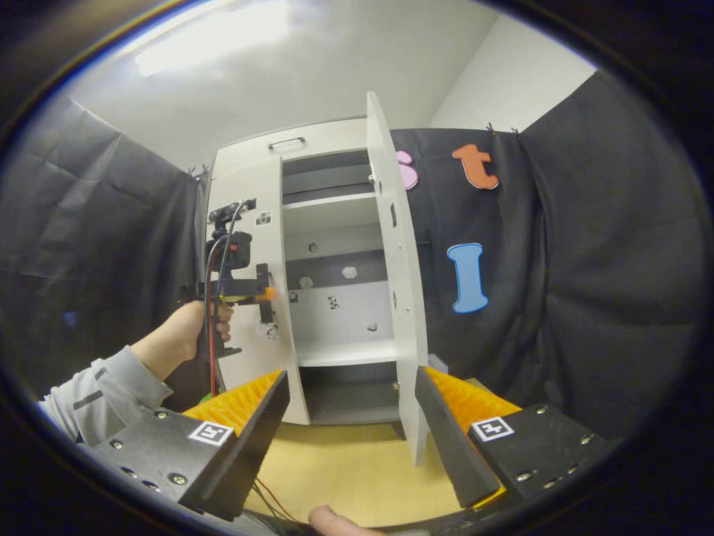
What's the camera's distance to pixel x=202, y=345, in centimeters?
26.8 cm.

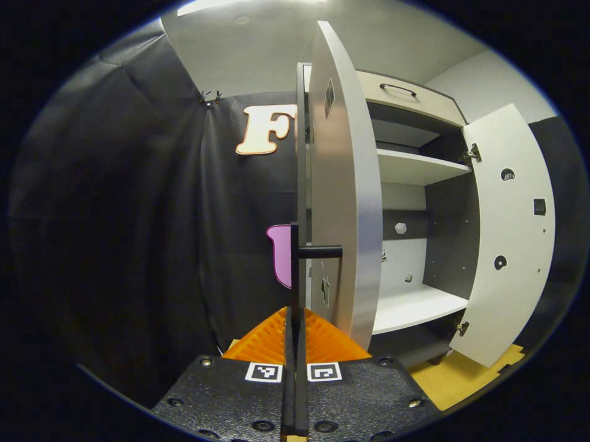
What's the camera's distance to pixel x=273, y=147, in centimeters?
81.1 cm.

